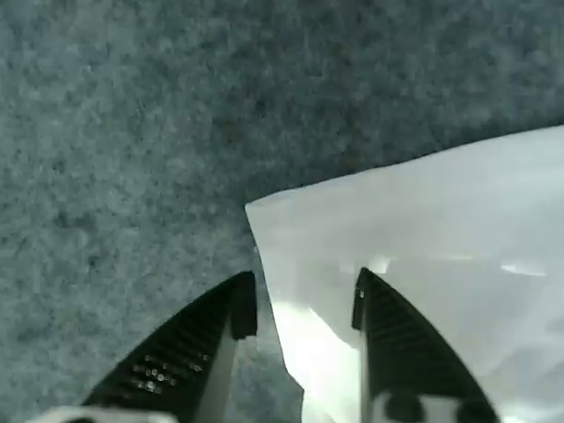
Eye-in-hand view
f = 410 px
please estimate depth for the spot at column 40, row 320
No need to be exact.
That's 151 millimetres.
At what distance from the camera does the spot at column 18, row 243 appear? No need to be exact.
145 millimetres.
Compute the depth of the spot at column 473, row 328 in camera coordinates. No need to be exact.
The spot at column 473, row 328 sits about 139 millimetres away.
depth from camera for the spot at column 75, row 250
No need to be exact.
Around 146 millimetres.
